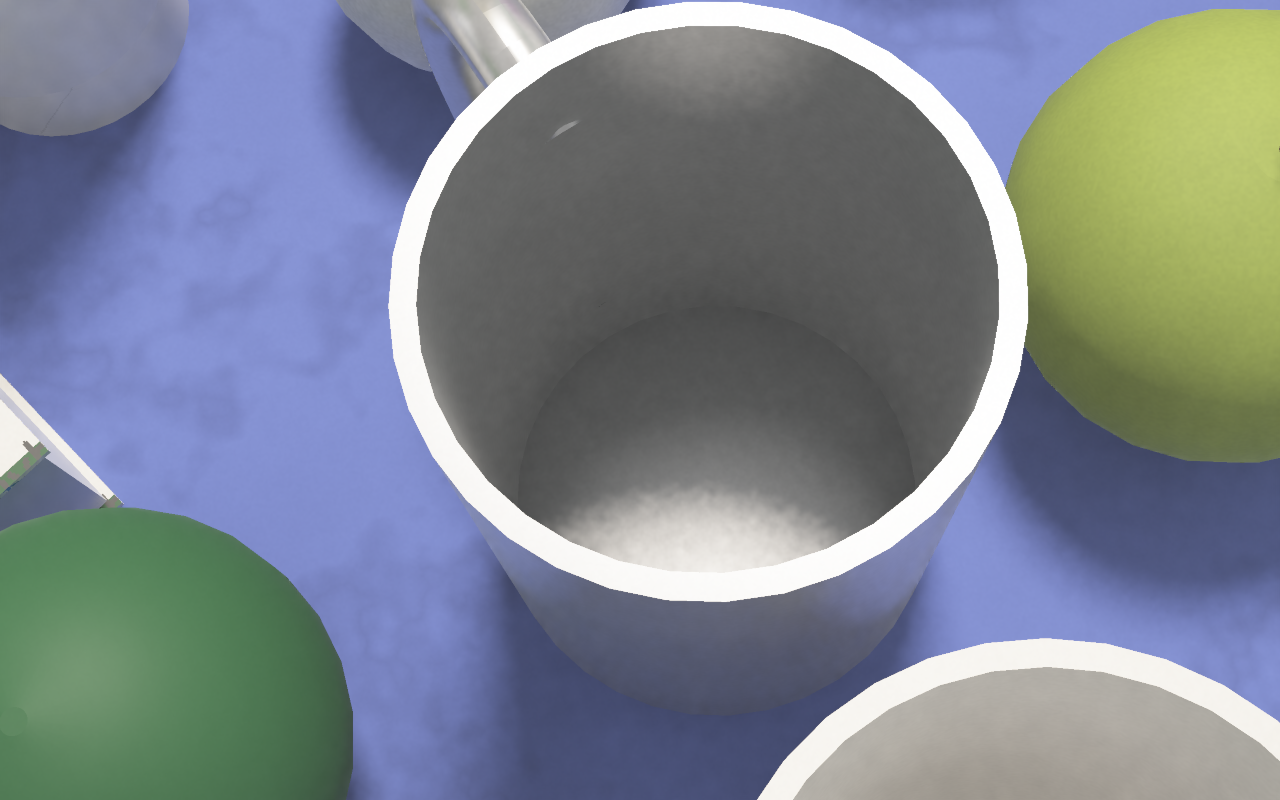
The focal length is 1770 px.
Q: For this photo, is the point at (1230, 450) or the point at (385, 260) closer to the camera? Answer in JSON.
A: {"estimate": "point at (1230, 450)"}
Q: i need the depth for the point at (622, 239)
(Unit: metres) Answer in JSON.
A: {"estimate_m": 0.254}
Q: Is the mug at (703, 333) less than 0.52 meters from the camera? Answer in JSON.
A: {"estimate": true}
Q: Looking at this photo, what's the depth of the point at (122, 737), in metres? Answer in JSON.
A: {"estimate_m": 0.213}
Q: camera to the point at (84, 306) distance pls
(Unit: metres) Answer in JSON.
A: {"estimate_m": 0.299}
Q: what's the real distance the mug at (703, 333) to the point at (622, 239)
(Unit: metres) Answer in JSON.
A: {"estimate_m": 0.038}
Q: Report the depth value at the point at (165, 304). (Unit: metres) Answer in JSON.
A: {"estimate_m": 0.298}
